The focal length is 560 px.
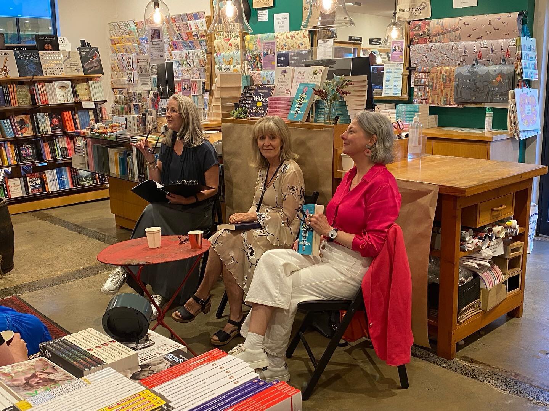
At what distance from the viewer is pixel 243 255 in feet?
11.5

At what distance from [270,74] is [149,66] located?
1779 mm

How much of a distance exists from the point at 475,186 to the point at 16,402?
93.7 inches

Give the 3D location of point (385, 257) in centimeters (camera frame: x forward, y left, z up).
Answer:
(271, -54, -25)

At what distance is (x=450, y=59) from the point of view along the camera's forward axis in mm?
5578

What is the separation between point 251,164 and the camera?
12.0 feet

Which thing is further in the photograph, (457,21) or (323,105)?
(457,21)

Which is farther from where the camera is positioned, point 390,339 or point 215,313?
point 215,313

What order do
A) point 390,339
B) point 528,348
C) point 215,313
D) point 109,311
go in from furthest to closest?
point 215,313, point 528,348, point 390,339, point 109,311

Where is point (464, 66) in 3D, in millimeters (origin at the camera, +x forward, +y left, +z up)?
(5484, -1870, 1378)

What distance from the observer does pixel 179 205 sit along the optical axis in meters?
4.17

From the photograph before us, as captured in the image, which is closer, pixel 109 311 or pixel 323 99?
pixel 109 311

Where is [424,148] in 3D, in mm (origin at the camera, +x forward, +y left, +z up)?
(3979, -1076, 410)

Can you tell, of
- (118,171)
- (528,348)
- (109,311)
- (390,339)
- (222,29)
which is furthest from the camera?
(118,171)

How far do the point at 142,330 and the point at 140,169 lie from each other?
348 centimetres

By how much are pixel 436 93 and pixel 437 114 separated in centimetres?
24

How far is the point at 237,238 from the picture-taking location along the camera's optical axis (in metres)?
3.49

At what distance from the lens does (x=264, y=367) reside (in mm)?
2775

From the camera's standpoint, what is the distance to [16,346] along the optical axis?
2090mm

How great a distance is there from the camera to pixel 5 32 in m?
9.75

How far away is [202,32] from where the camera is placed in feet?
27.3

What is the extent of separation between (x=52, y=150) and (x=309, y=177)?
510 centimetres

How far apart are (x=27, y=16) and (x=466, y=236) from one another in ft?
31.0
